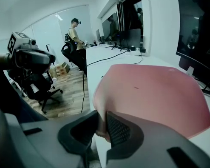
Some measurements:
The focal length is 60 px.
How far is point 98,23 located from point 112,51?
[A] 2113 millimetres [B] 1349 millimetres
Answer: [A] 2113 millimetres
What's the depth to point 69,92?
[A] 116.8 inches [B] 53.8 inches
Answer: [B] 53.8 inches
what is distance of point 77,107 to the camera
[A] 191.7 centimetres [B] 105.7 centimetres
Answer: [B] 105.7 centimetres
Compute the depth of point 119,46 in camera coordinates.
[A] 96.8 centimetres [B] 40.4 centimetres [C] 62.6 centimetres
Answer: [A] 96.8 centimetres
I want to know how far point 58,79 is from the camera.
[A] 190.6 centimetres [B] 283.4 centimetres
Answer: [A] 190.6 centimetres
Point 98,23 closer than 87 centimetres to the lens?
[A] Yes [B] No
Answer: [B] No
